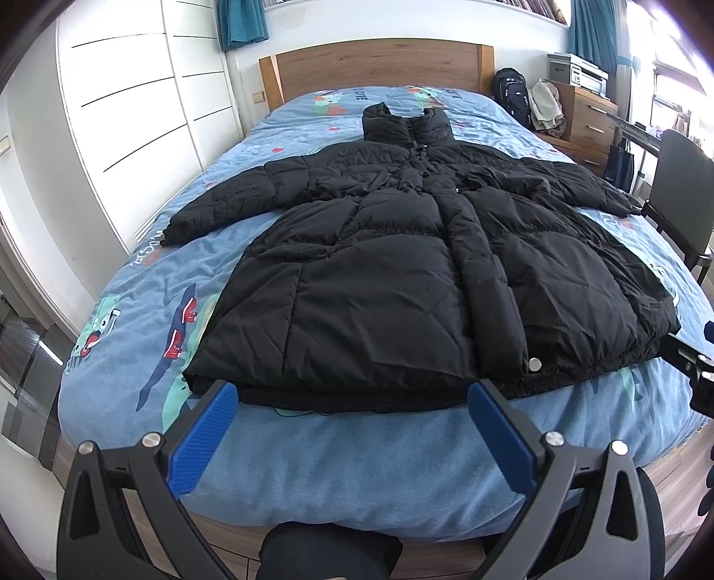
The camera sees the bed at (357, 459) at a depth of 0.22 metres.
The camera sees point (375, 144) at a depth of 0.60 metres.
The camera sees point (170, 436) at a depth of 0.07 metres.
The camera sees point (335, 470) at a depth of 0.21 metres.
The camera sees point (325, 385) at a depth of 0.22 metres.
